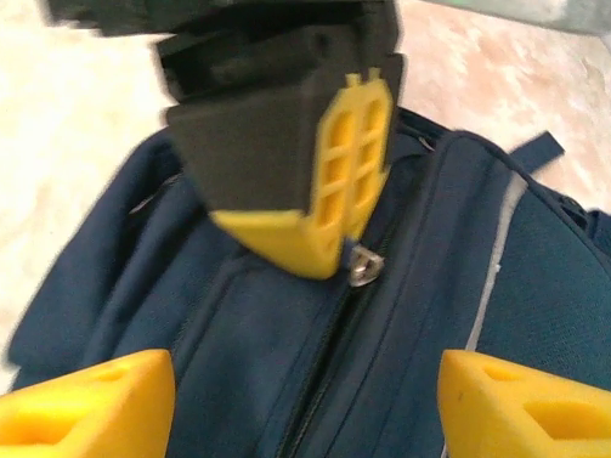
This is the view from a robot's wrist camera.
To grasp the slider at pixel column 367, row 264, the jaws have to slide right.
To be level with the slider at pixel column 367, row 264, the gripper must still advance 64 mm.
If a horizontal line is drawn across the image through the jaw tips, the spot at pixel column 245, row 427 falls below it.
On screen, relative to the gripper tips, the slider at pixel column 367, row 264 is higher.
